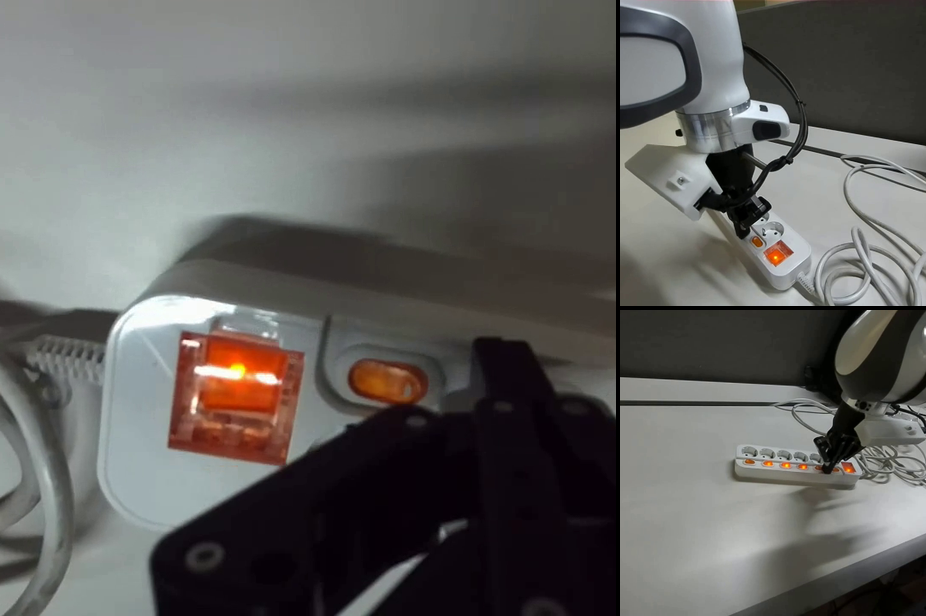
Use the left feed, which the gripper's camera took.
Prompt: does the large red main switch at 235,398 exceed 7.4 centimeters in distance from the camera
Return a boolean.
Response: True

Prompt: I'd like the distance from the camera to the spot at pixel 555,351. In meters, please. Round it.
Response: 0.17 meters

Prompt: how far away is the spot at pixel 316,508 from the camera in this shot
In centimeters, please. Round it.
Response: 10 centimeters

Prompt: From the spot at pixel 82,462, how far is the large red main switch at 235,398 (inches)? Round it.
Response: 3 inches

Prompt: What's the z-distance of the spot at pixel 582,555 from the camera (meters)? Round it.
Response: 0.08 meters

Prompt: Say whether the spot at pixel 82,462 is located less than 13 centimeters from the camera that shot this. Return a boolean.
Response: False

